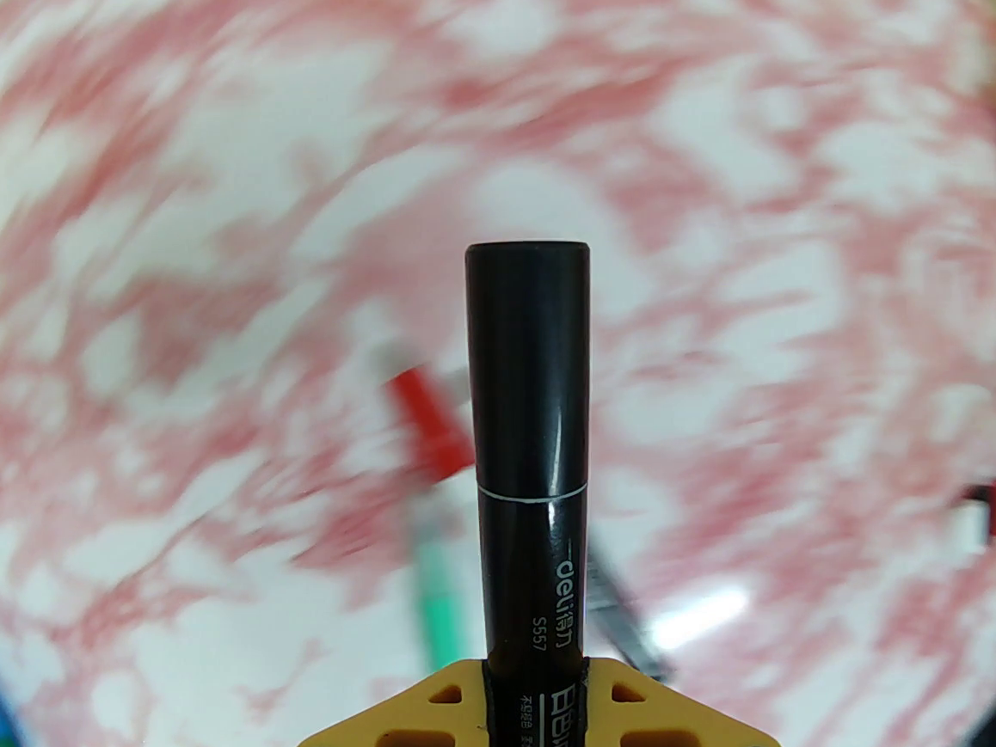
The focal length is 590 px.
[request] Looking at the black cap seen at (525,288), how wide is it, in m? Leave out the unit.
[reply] 0.014
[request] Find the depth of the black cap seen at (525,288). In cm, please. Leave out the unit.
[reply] 6.5
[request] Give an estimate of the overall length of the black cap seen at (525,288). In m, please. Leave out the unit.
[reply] 0.030
